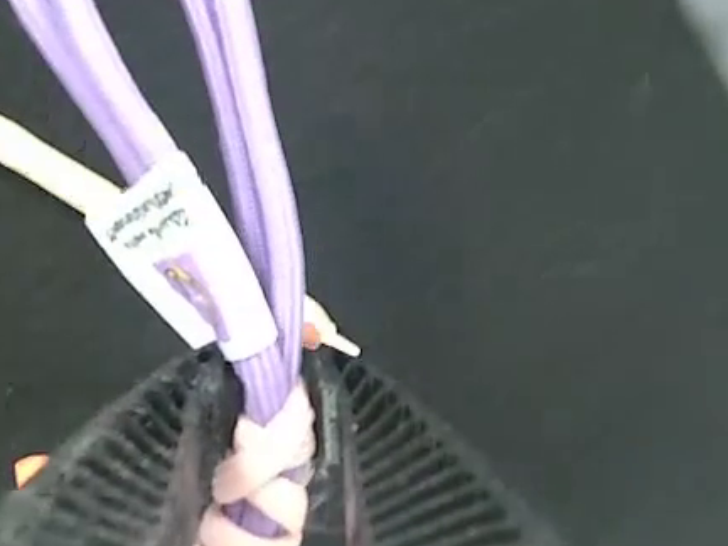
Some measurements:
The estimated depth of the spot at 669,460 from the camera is 32.0 cm.
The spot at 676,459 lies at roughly 32.2 cm from the camera.
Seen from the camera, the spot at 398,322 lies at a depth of 28.2 cm.
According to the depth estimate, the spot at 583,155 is 31.5 cm from the camera.
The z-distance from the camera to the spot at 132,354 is 24.9 cm.
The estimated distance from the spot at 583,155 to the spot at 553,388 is 9.5 cm.
